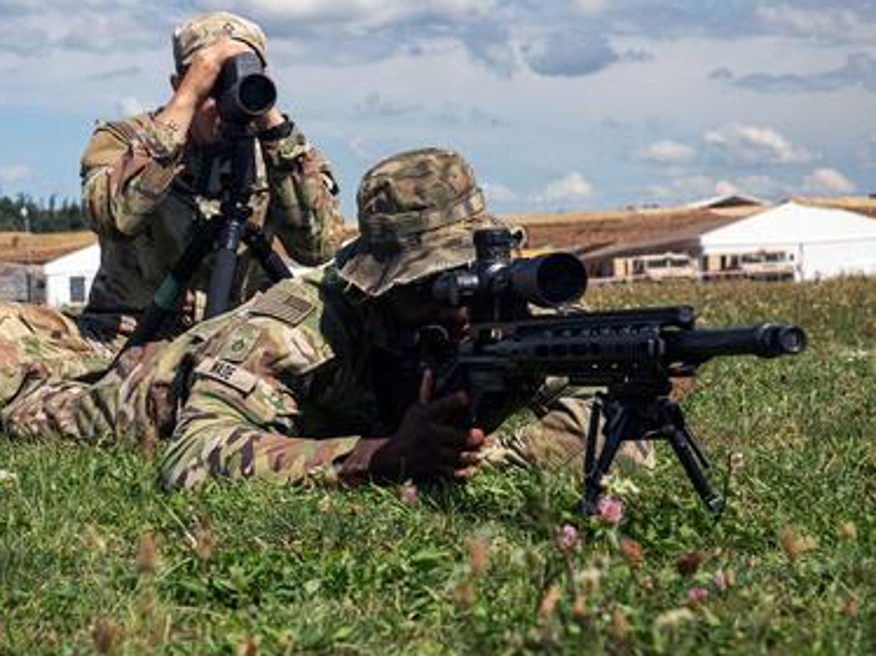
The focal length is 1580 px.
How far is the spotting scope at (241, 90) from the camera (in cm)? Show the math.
Edges: (246, 51), (246, 120)
Actual span ~ 28.8 cm
Span in pixels = 120 - 51 = 69 px
Distance = focal length * actual span / span in pixels = 1580 * 28.8 / 69 = 659.5 cm
